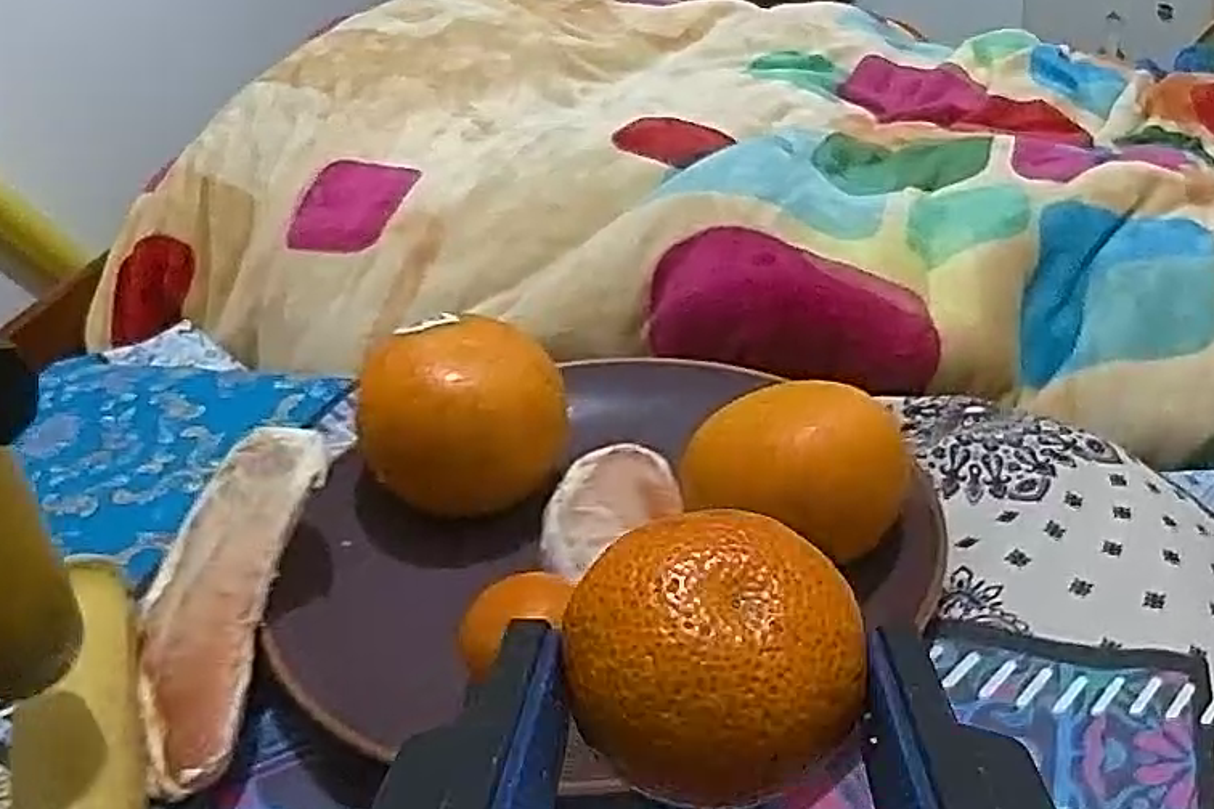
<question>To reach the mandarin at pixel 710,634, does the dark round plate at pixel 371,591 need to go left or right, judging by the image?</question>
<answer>Right</answer>
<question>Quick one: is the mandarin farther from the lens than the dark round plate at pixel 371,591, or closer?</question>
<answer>Closer</answer>
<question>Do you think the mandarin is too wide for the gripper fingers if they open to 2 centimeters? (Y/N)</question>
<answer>Y</answer>
